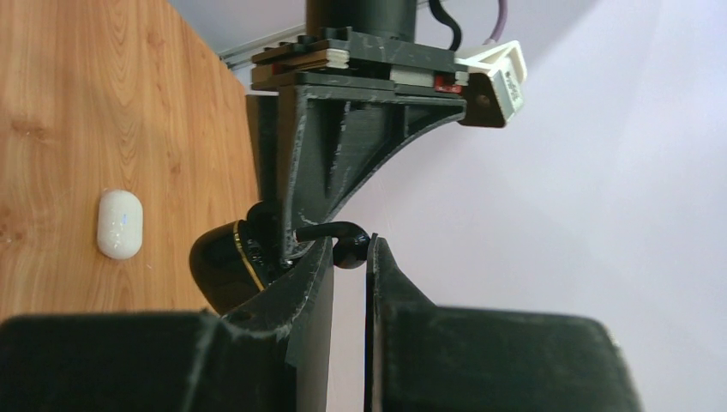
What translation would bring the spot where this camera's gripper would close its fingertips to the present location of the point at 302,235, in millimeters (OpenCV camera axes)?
(-19, -4, 8)

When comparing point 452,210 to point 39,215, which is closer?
point 39,215

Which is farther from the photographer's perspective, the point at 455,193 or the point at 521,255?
the point at 455,193

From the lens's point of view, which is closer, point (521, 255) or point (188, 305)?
point (188, 305)

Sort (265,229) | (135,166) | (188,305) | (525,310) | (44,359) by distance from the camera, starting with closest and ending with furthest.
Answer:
(44,359) < (265,229) < (135,166) < (188,305) < (525,310)

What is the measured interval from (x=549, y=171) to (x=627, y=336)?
273 mm

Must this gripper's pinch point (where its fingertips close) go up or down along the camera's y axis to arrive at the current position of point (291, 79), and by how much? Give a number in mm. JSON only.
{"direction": "up", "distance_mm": 68}

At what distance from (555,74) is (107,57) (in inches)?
27.01

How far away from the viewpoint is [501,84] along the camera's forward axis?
216 millimetres

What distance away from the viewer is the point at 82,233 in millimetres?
322

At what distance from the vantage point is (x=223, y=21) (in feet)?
2.325

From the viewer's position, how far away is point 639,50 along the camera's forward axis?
636 millimetres

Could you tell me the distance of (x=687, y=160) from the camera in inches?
22.72

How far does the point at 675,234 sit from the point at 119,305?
2.426 feet

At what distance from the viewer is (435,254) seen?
0.624 metres

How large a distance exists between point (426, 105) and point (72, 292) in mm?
316

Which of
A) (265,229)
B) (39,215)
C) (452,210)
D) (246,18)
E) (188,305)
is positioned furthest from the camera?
(246,18)

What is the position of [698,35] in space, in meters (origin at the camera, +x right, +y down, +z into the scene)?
(0.576, -0.286, 0.622)

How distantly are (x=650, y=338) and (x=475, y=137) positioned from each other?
40.2 centimetres

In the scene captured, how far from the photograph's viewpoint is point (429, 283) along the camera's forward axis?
0.613 metres

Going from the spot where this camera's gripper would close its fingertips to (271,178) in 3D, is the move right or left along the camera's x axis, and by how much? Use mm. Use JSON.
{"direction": "left", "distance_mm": 39}

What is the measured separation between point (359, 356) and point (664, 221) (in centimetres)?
52.5

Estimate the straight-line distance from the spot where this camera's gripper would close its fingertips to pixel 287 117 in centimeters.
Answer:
6.0

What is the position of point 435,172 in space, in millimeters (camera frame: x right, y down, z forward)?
(137, -55, 660)

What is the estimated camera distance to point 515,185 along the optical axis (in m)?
0.624

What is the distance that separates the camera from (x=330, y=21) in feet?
0.549

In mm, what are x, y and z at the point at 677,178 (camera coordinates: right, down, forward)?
(501, -41, 574)
